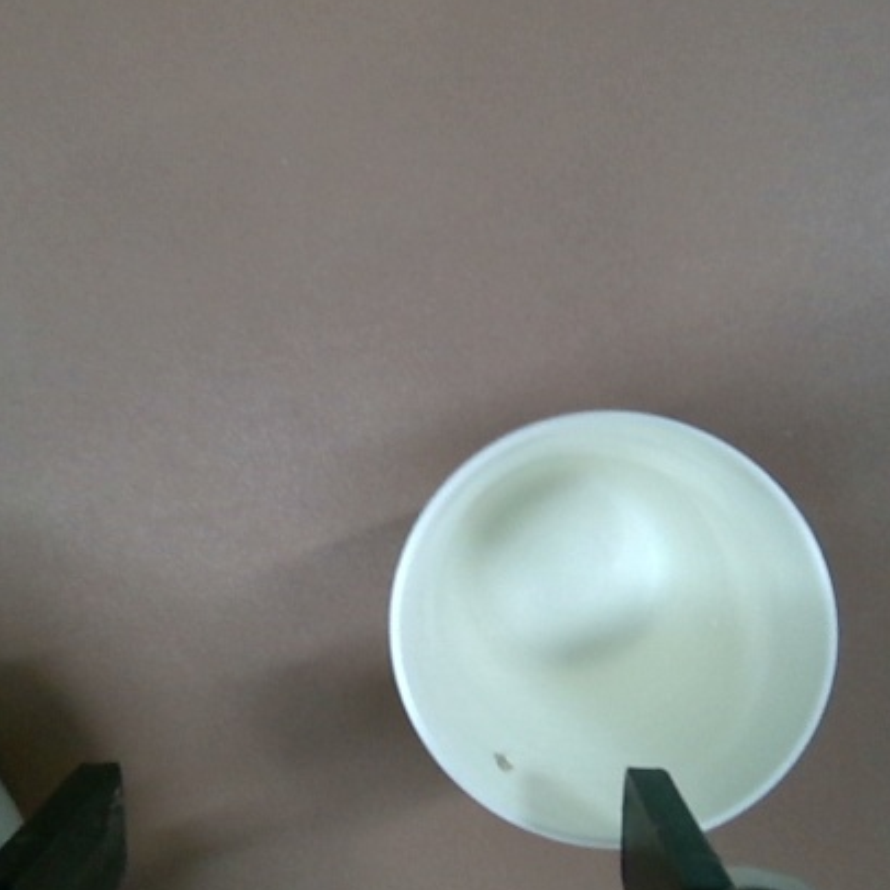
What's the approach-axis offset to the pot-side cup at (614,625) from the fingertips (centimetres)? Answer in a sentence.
The forward offset of the pot-side cup at (614,625) from the gripper's fingertips along the approach axis is 5.8 centimetres.
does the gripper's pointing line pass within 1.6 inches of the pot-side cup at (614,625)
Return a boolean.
False
